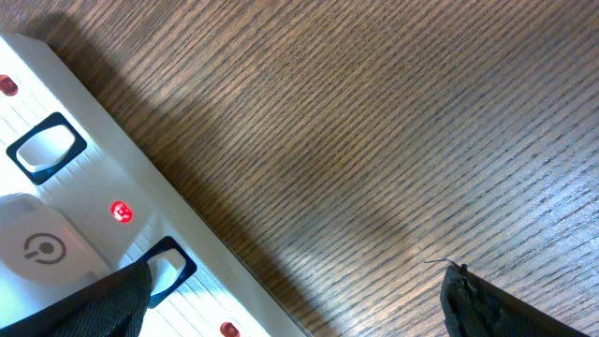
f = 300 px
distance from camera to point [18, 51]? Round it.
Approximately 10 cm.
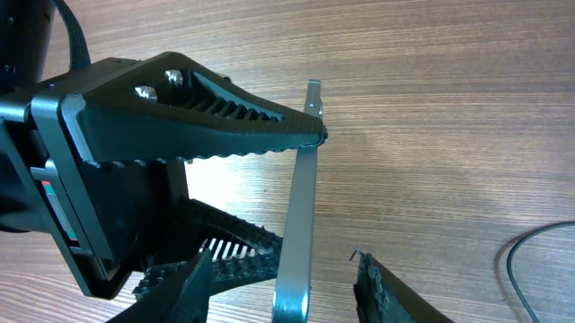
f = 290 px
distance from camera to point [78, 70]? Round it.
Approximately 12 cm.
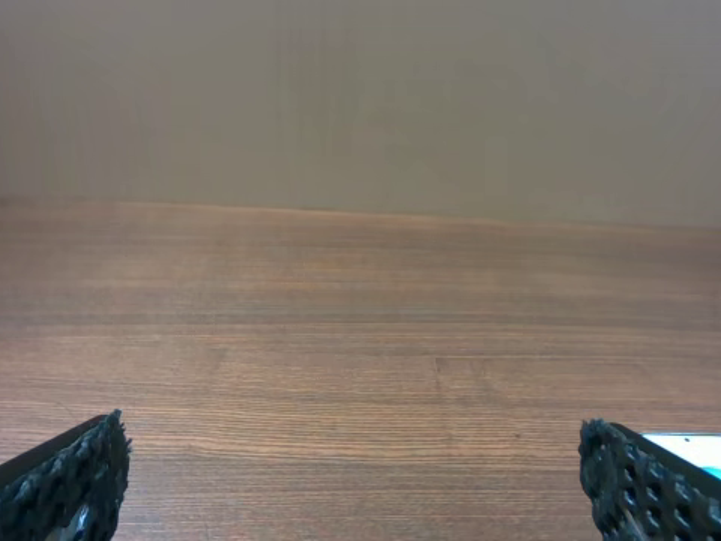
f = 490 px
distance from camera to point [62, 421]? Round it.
Approximately 31 cm.
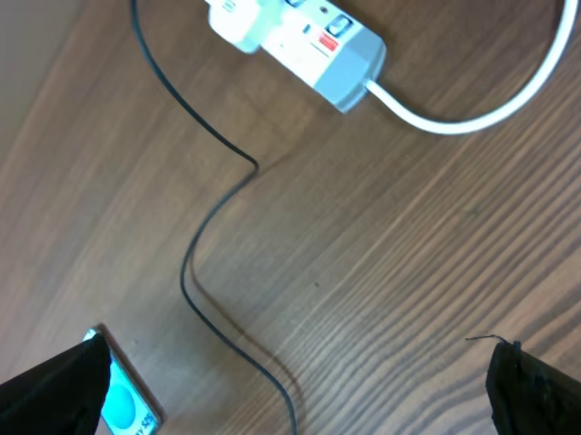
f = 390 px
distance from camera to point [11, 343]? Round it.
Approximately 57 cm.
